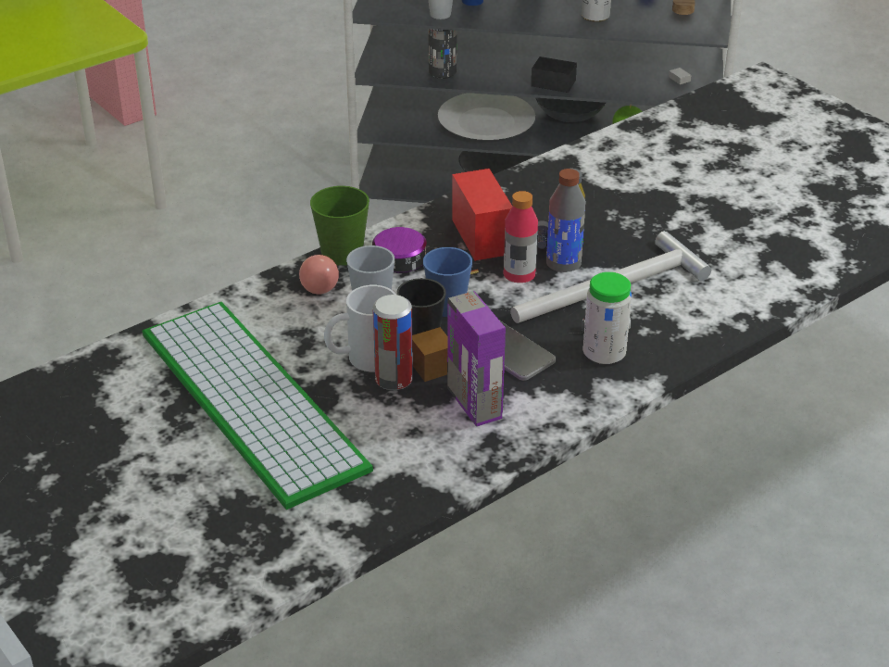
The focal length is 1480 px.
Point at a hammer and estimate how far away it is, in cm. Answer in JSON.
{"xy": [632, 271], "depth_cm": 227.3}
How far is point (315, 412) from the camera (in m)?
2.02
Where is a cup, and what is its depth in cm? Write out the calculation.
Location: (340, 220)
Endpoints: (339, 186), (339, 265)
Span in pixels = 265 - 186 = 79 px
Physical span ≈ 12.5 cm
Depth = focal length * physical span / span in pixels = 1480 * 12.5 / 79 = 234.2 cm
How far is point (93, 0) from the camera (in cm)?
353.4
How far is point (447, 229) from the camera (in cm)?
240.6
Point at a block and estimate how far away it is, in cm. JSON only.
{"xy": [480, 212], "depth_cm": 228.6}
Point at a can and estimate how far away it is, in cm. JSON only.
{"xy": [403, 247], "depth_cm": 230.2}
